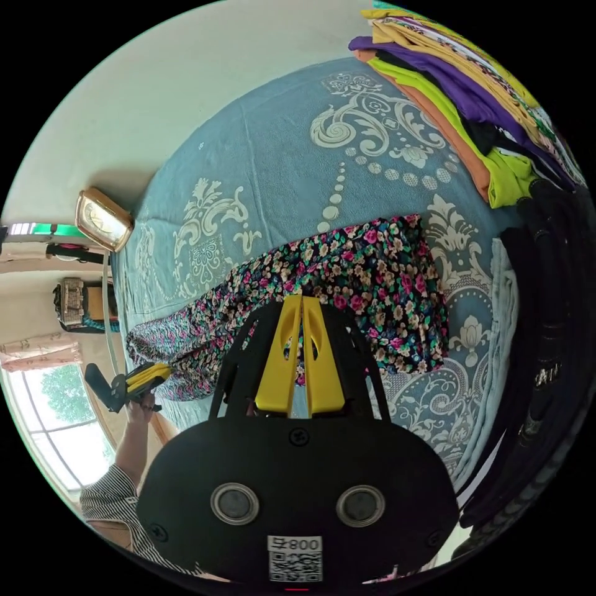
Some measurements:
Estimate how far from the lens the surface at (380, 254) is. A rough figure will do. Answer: 8 inches.
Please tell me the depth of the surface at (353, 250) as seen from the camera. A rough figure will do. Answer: 8 inches.
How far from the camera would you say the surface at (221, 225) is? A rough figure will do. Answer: 13 inches.
